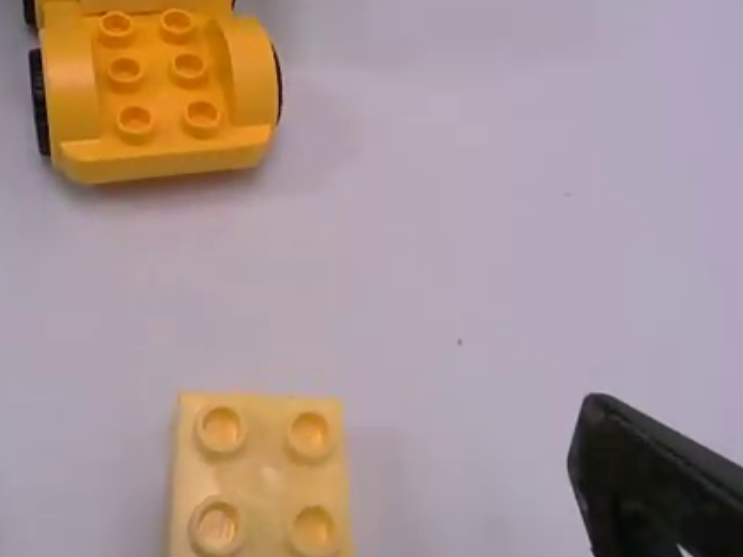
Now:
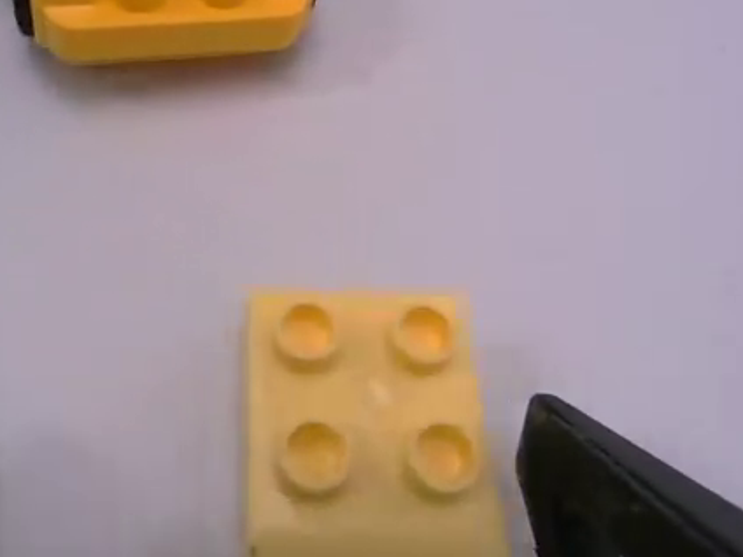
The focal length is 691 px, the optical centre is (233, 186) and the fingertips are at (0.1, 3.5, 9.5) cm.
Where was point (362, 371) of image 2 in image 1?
[261, 461]
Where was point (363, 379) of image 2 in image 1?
[261, 467]
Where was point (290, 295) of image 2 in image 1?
[211, 399]
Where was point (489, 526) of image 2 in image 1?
out of view
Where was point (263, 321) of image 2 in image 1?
[189, 419]
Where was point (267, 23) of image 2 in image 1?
[237, 150]
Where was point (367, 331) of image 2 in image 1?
[266, 430]
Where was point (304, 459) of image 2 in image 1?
[209, 528]
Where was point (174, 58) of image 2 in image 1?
[158, 176]
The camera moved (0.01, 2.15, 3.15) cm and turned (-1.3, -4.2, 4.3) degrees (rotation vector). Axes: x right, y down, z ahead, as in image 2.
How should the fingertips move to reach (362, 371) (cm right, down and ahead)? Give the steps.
Match in image 1: (261, 461)
Lens distortion: small
Corrected for the turn = (261, 461) rotated by (1.3, 4.2, -4.3) degrees = (331, 440)
Parallax in y = 440 - 371 = 69 px
Pixels from centre = 440 - 186 = 254 px
Depth = (focal length * move down - pixels from centre * move ahead) / parallax = (691 * 2.15 - 254 * 3.15) / 69 = (1485.65 - 800.1) / 69 = 685.55 / 69 = 9.9 cm
Right of the camera = (x - centre x) * depth / focal length = (362 - 233) * 9.9 / 691 = 1.8 cm
Down from the camera = (y - centre y) * depth / focal length = (371 - 186) * 9.9 / 691 = 2.7 cm
Offset = (right, down, depth) - fingertips = (1.8, 2.7, 9.9) - (0.1, 3.5, 9.5) = (1.7, -0.8, 0.4) cm
Between the fingers? maybe
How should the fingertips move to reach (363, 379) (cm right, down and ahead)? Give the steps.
Match in image 1: (261, 467)
Lens distortion: small
Corrected for the turn = (261, 467) rotated by (1.3, 4.2, -4.3) degrees = (332, 446)
Parallax in y = 446 - 379 = 67 px
Pixels from centre = 446 - 186 = 260 px
Depth = (focal length * move down - pixels from centre * move ahead) / parallax = (691 * 2.15 - 260 * 3.15) / 67 = (1485.65 - 819) / 67 = 666.65 / 67 = 9.9 cm
Right of the camera = (x - centre x) * depth / focal length = (363 - 233) * 9.9 / 691 = 1.9 cm
Down from the camera = (y - centre y) * depth / focal length = (379 - 186) * 9.9 / 691 = 2.8 cm
Offset = (right, down, depth) - fingertips = (1.9, 2.8, 9.9) - (0.1, 3.5, 9.5) = (1.8, -0.7, 0.4) cm
Between the fingers? maybe
